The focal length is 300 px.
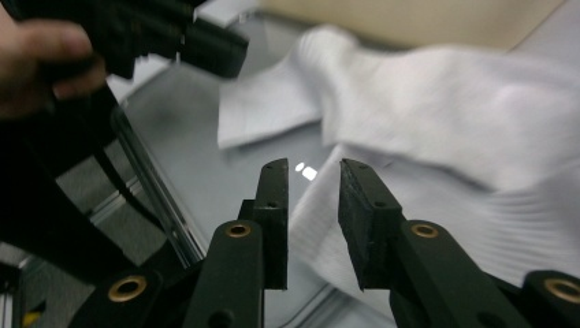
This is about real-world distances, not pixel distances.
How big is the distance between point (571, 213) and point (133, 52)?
23.3cm

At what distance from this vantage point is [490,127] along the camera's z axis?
0.485ft

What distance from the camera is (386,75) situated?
0.165 meters

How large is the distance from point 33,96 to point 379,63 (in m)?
0.228

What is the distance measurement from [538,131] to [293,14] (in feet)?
0.766

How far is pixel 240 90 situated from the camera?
0.766 feet

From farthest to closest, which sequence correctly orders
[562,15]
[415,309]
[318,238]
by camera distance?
[562,15], [318,238], [415,309]

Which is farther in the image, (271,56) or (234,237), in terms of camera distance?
(271,56)

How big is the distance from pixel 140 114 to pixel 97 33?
12.9cm

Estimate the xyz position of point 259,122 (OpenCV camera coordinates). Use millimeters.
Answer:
(-21, -29, 208)

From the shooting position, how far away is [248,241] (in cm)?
6.6

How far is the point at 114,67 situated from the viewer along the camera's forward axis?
0.626 ft

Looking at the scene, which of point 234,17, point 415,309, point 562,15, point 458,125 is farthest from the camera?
point 234,17

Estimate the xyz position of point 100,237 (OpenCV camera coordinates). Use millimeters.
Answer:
(-253, 99, 396)

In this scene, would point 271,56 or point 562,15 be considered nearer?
point 562,15

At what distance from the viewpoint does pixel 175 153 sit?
0.231 meters

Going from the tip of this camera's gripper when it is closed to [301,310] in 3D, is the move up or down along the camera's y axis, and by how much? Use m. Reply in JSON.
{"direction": "down", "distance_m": 0.059}

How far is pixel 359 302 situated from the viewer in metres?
0.126

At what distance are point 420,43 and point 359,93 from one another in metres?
0.081

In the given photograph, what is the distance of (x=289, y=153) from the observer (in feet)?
0.629

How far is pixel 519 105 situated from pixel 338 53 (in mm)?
99

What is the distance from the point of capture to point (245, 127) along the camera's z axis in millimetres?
210

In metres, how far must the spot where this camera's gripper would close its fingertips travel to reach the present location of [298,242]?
0.027

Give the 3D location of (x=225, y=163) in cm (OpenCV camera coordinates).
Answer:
(-4.5, 0.0, 20.6)

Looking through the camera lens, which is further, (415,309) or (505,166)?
(505,166)

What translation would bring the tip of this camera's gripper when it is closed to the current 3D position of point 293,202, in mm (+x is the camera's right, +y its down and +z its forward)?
(-7, 16, 55)

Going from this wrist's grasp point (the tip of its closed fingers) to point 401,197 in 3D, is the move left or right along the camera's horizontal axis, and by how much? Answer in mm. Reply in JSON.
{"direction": "right", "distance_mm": 47}
